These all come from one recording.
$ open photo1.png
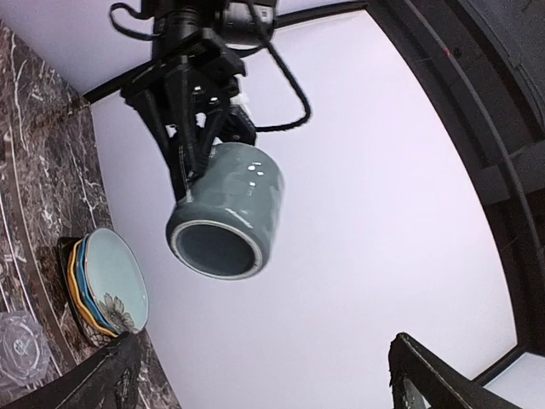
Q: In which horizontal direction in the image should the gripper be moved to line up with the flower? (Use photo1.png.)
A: left
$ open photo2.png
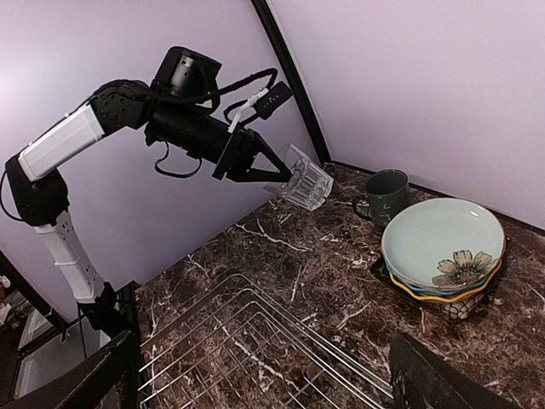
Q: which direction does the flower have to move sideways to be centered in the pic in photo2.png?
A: left
